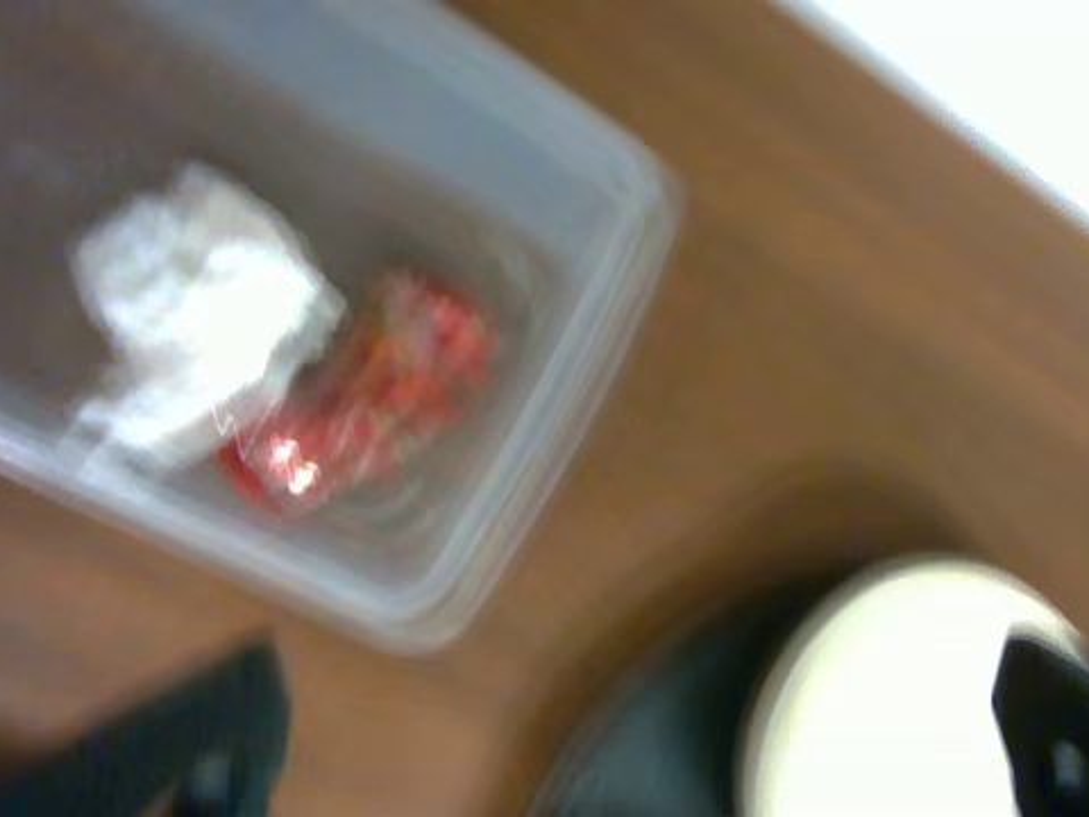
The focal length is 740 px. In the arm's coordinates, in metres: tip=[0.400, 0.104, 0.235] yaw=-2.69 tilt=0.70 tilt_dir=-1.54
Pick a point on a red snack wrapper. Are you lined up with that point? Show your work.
Red snack wrapper: pixel (389, 386)
Where the gripper would land if it went straight down: (460, 578)
Error right in the picture ≈ -0.035 m
Error up in the picture ≈ 0.077 m
Picture right, in the arm's axes = (cos(yaw), sin(yaw)) = (cos(-2.69), sin(-2.69)) = (-0.900, -0.436)
Picture up, in the arm's axes = (-sin(yaw), cos(yaw)) = (0.436, -0.900)
Move = error right × picture right + error up × picture up = -0.035 × (-0.900, -0.436) + 0.077 × (0.436, -0.900) = (0.065, -0.054) m
Target = tip + move = (0.400, 0.104) + (0.065, -0.054) = (0.465, 0.050) m
Distance to move = √(0.065² + (-0.054)²) = 0.085 m
Lined up (within 0.02 m)? 0.085 ≥ 0.02, so no
